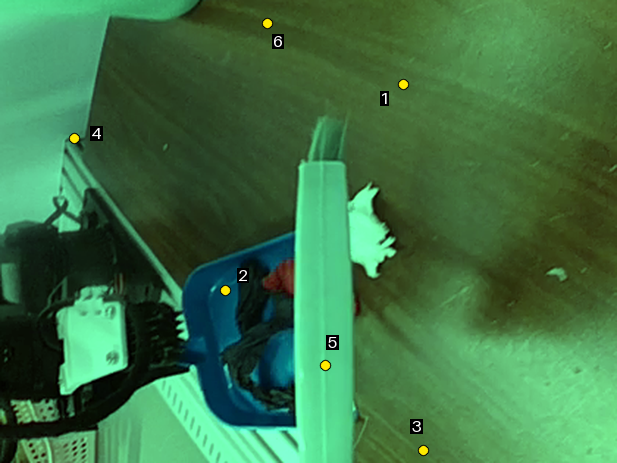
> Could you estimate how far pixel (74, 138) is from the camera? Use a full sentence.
From the look of it, pixel (74, 138) is 624 millimetres from the camera.
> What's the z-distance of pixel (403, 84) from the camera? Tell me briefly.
The camera sees pixel (403, 84) at a depth of 253 millimetres.
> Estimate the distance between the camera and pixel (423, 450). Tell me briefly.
Along the camera's viewing axis, pixel (423, 450) is 260 millimetres out.
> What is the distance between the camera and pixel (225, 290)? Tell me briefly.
Pixel (225, 290) appears at a camera distance of 357 millimetres.
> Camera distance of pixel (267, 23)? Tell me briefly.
The depth at pixel (267, 23) is 324 millimetres.
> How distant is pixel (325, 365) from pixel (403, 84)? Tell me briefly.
As the crow flies, pixel (403, 84) to pixel (325, 365) is 203 millimetres.
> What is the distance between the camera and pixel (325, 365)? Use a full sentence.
From the viewpoint of this photo, pixel (325, 365) is 82 millimetres away.
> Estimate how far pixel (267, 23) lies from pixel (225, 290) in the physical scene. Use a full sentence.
In the real scene, pixel (225, 290) and pixel (267, 23) are separated by 192 millimetres, point to point.
